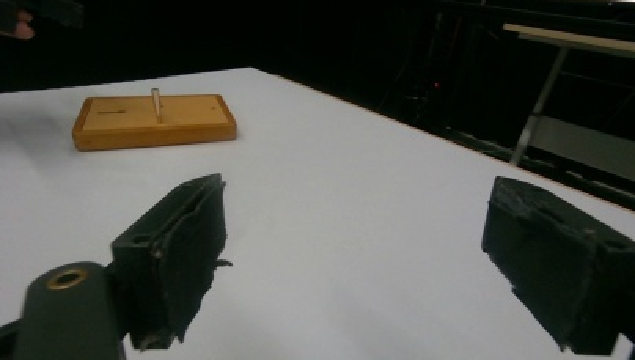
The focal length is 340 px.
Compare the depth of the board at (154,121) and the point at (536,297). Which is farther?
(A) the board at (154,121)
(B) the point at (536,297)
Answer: (A) the board at (154,121)
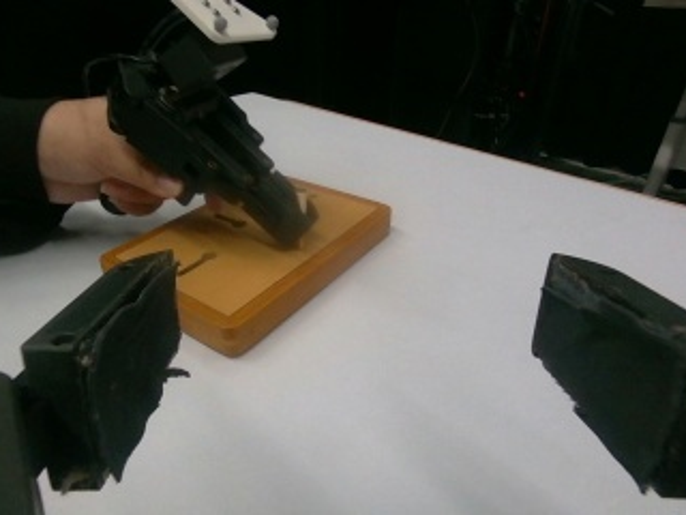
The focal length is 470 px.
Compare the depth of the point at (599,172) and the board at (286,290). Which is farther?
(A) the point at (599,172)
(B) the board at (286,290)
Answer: (A) the point at (599,172)
